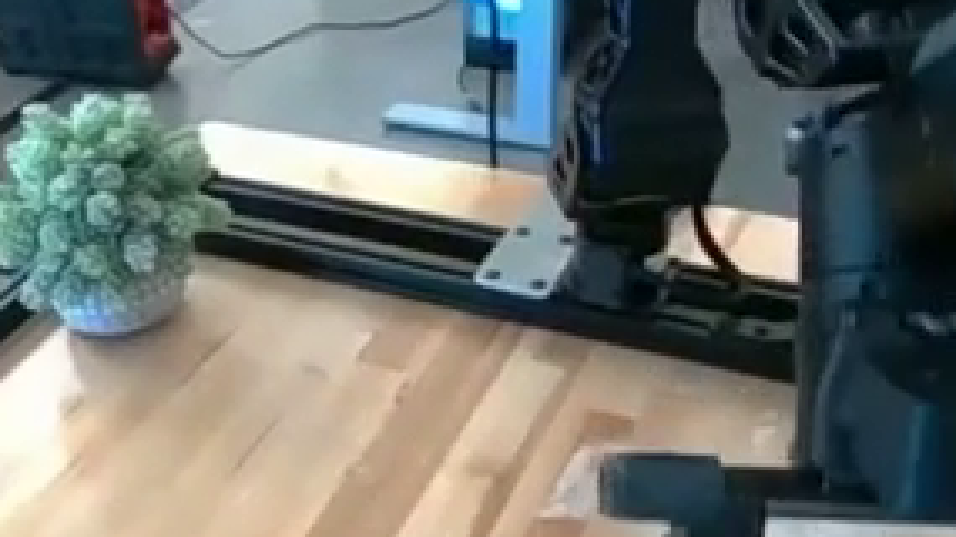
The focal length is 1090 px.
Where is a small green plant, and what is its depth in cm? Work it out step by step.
Location: (98, 206)
Edges: (83, 103), (116, 299)
Apparent size = √((116 - 83)² + (299 - 103)²) = 199 px
Real size ≈ 11.8 cm
Depth = focal length × real size / apparent size = 1090 × 11.8 / 199 = 64.6 cm
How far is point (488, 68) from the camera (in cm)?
261.2
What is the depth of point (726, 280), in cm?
66.7
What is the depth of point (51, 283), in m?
0.658
